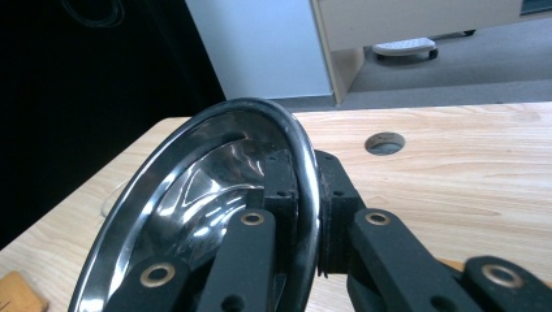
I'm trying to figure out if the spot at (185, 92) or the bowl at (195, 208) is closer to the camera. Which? the bowl at (195, 208)
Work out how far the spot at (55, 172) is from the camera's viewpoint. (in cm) ~121.9 cm
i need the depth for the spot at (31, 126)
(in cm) ~113.9 cm
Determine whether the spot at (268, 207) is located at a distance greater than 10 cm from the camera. no
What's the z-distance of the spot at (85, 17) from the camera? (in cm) ~129.1 cm
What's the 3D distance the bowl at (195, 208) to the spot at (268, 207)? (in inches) ~4.4 in
